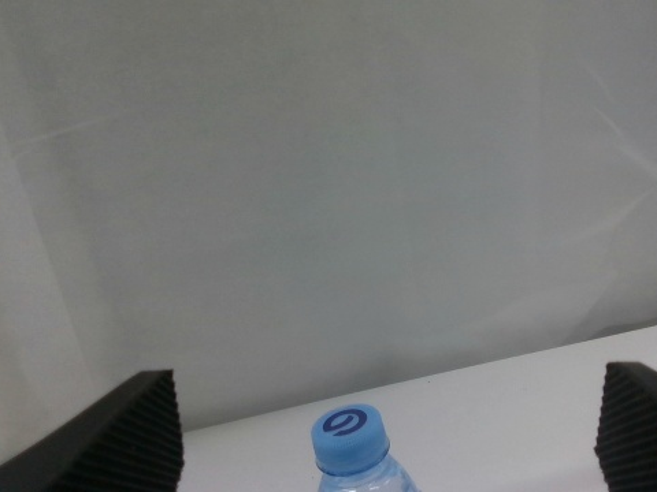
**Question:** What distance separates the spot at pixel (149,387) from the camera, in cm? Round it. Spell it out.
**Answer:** Eleven centimetres

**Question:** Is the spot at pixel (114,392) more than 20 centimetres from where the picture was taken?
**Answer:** No

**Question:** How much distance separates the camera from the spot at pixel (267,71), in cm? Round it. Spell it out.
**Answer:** Fifty-four centimetres

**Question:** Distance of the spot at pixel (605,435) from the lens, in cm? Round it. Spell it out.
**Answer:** Eleven centimetres

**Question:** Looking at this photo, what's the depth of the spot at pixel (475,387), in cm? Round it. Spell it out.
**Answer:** Fifty-eight centimetres

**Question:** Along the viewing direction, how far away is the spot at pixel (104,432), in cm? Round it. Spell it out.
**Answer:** Nine centimetres

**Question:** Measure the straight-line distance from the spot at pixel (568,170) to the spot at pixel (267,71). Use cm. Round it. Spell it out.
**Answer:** Twenty-nine centimetres

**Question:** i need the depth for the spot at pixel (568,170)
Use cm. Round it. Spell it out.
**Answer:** Fifty-eight centimetres

